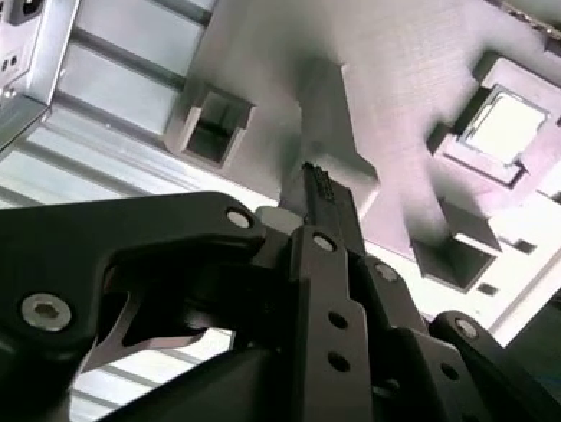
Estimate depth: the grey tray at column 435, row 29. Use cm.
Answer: The camera is 31.1 centimeters from the grey tray at column 435, row 29.
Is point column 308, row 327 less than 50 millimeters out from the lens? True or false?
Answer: false
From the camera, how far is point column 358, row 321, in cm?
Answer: Around 10.0 centimeters.
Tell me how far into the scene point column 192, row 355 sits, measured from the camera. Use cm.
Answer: That's 43.8 centimeters.
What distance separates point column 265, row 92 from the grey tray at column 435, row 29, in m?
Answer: Best guess: 0.098 meters.
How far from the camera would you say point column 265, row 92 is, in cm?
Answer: Roughly 33.0 centimeters from the viewpoint.
